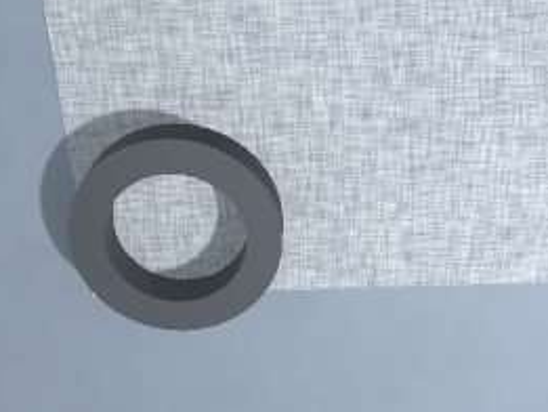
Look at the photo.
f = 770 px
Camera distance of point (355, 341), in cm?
46.7
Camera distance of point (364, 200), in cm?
42.6
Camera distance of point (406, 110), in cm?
40.4
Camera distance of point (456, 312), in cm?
45.7
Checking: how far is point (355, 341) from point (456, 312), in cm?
6.3
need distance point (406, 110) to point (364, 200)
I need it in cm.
5.6
